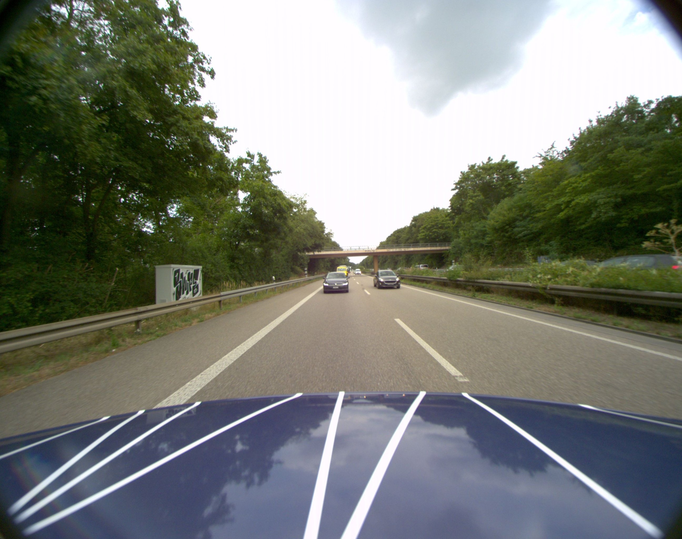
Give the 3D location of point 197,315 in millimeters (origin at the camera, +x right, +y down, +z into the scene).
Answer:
(-5557, 1674, 9178)

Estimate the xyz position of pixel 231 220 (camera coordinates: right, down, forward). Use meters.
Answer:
(-7.80, -3.61, 16.92)

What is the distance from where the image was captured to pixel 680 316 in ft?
17.0

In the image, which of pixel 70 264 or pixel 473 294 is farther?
pixel 473 294

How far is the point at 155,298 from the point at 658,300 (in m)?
16.1

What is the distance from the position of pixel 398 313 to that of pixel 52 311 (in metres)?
10.1

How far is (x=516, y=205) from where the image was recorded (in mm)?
32475

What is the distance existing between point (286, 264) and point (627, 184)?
35.2 meters

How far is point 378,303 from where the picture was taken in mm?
11370

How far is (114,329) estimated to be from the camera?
207 inches

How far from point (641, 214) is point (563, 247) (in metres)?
8.24

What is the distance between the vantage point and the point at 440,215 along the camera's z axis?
6449 centimetres

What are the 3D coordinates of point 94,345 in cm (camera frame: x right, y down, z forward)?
(-559, 166, 541)

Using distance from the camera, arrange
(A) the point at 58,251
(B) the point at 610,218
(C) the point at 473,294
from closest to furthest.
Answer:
1. (A) the point at 58,251
2. (C) the point at 473,294
3. (B) the point at 610,218

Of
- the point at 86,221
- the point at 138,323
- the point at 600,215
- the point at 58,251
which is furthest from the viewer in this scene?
the point at 600,215

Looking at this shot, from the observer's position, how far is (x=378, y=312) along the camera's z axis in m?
8.98

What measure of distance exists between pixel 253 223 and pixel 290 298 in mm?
6523

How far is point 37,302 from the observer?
6345mm

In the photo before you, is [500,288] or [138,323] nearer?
[138,323]

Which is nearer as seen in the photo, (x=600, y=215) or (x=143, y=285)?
(x=143, y=285)

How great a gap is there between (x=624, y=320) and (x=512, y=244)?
33575 millimetres

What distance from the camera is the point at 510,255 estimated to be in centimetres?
3492

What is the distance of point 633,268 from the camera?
23.8 ft
